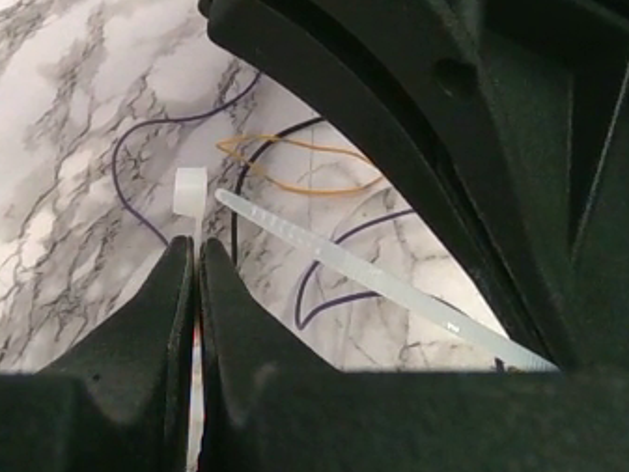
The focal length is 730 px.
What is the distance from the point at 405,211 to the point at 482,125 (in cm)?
19.3

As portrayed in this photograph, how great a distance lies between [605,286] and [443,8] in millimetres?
67

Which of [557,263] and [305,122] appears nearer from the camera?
[557,263]

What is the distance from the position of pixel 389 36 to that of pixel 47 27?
36.0 cm

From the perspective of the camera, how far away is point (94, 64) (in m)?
0.409

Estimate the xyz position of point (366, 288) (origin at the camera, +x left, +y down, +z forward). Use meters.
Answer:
(-0.020, 0.021, 0.311)

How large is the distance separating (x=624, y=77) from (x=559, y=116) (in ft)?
0.047

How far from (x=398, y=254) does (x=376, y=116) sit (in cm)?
16.9

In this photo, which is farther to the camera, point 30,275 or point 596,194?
point 30,275

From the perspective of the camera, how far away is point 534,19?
0.152m

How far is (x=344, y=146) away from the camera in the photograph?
1.182 ft

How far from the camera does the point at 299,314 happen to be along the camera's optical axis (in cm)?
30.4

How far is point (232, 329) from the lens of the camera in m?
0.098

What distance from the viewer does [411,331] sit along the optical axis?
0.979ft

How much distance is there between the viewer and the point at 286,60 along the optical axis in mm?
158

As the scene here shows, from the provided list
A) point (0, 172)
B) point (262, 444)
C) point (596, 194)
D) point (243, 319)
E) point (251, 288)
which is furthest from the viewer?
point (0, 172)

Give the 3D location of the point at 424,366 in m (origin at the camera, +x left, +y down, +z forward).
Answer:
(-0.040, 0.048, 0.290)

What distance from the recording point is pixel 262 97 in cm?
38.5

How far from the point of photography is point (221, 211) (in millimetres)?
338

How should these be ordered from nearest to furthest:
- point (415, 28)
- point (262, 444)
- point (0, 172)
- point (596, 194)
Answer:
point (262, 444) < point (415, 28) < point (596, 194) < point (0, 172)

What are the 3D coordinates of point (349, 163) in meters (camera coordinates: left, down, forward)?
(-0.016, -0.035, 0.353)

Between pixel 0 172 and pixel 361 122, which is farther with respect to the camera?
pixel 0 172
